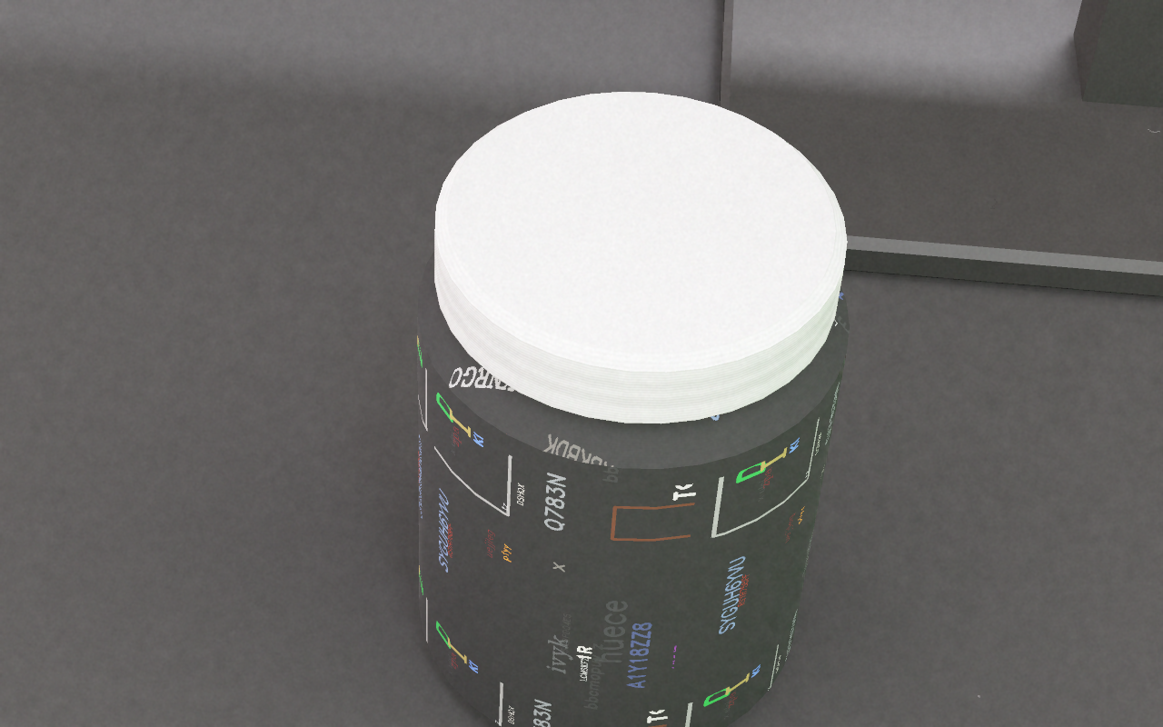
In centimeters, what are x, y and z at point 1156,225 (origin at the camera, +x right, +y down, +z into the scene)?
(12.4, -3.0, 48.9)

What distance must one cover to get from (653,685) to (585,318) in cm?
7.7

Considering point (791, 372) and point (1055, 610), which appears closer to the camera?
point (791, 372)

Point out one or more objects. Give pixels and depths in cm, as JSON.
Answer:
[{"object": "jar", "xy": [624, 411], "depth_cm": 33.3}]

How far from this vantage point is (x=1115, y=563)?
43.5 centimetres

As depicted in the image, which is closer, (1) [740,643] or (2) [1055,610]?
(1) [740,643]

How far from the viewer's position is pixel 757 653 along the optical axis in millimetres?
387

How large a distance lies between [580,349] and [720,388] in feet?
0.072

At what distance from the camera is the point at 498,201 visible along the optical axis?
348 millimetres

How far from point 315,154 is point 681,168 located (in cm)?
17.0

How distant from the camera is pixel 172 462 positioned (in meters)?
0.442

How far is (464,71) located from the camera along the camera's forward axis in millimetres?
531

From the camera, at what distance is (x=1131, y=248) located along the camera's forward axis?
48.3 cm

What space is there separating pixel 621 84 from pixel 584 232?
0.628 feet

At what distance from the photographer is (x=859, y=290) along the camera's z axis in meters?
0.485

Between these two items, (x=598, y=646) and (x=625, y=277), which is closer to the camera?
(x=625, y=277)

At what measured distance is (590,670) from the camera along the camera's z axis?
14.73 inches

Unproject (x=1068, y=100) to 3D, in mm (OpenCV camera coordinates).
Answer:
(111, -60, 518)
